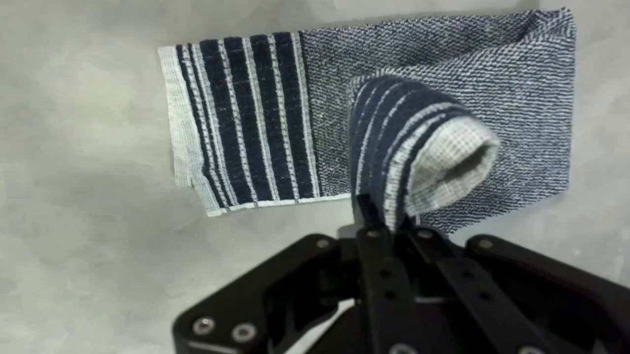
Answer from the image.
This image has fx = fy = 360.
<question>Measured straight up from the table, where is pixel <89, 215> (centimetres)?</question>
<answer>0.0 cm</answer>
